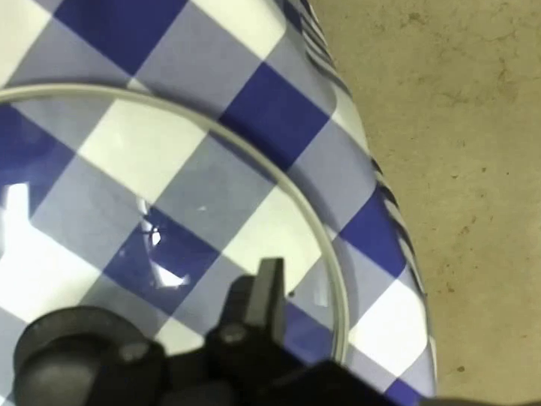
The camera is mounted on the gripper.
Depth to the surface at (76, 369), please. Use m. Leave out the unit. 0.232
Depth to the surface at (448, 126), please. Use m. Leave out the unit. 1.099
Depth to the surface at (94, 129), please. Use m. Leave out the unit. 0.261
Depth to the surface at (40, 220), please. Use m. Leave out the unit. 0.272
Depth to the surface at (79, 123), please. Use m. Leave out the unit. 0.261
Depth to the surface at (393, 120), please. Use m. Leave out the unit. 1.096
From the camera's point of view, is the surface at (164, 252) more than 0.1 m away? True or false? True.
